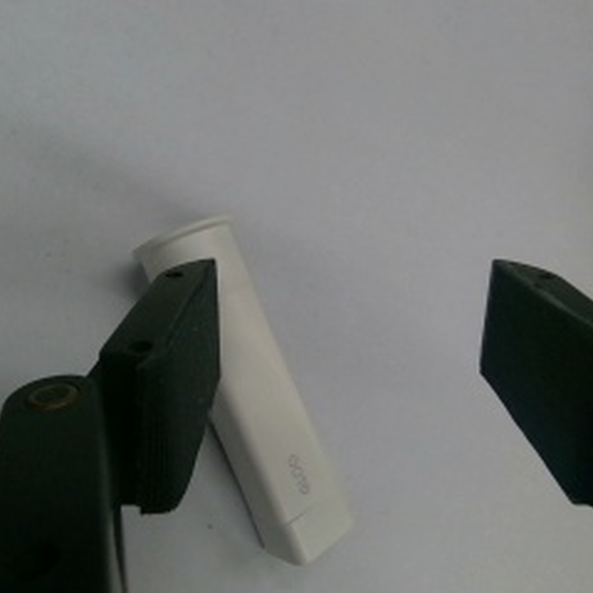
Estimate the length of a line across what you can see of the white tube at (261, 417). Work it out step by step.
True size ≈ 8.4 cm
Edge pixels: (179, 231), (321, 552)
Size in pixels = √((321 − 179)² + (552 − 231)²) = 351 px
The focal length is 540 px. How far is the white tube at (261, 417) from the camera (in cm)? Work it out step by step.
Depth = focal length × true size ÷ size in pixels = 540 × 8.4 ÷ 351 = 12.9 cm
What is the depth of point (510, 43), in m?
0.266
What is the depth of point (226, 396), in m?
0.127
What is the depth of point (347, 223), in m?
0.181
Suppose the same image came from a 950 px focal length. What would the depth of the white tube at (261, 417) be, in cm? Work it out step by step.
Depth = focal length × true size ÷ size in pixels = 950 × 8.4 ÷ 351 = 22.7 cm
